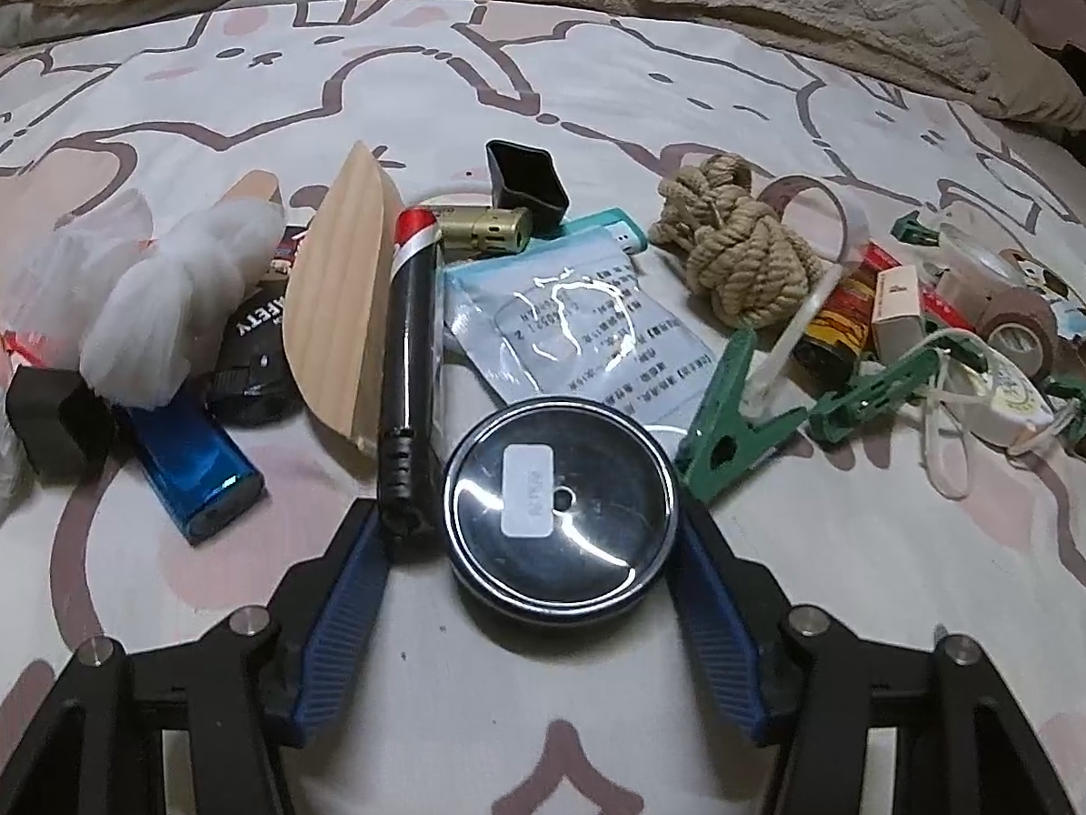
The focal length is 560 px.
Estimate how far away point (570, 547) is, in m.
0.101
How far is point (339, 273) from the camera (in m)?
0.142
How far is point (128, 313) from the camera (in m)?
0.104
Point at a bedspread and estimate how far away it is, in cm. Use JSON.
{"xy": [495, 778], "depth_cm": 8.1}
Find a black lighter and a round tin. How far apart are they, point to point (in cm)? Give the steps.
Black lighter: pixel (410, 469), depth ≈ 11.0 cm
Round tin: pixel (562, 510), depth ≈ 10.5 cm
Offset in the image plane ≈ 3.1 cm
Depth offset = 11.0 − 10.5 = 0.5 cm
Distance = √(offset in the image plane² + depth offset²) = √(3.1² + 0.5²) = 3.1 cm
